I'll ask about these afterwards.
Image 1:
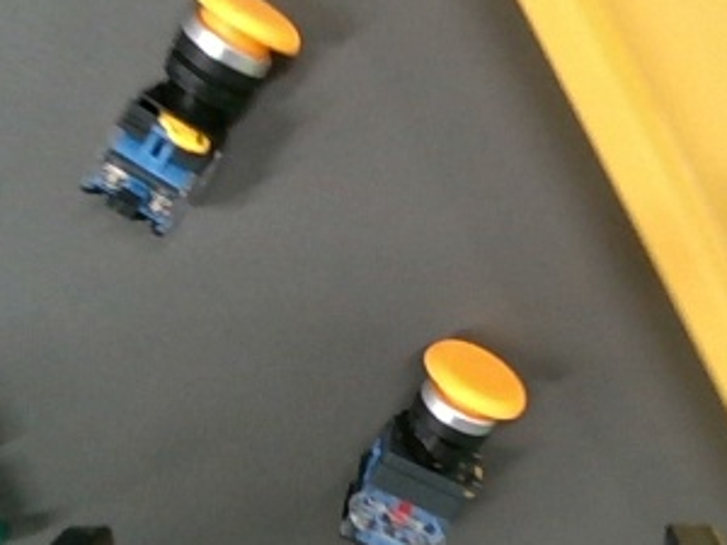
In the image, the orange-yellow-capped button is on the right.
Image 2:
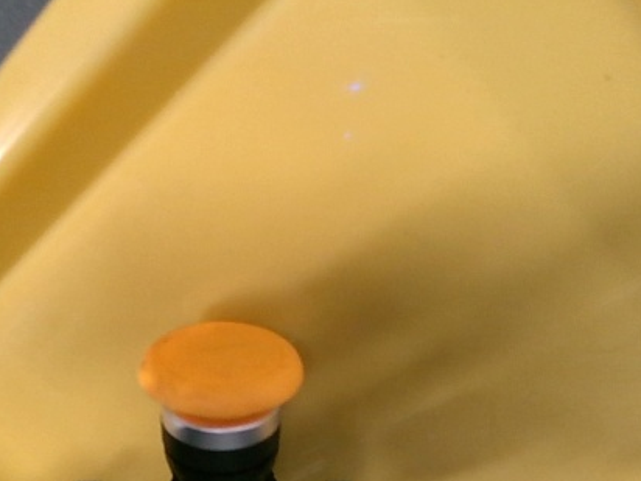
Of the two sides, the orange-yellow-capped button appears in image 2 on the left.
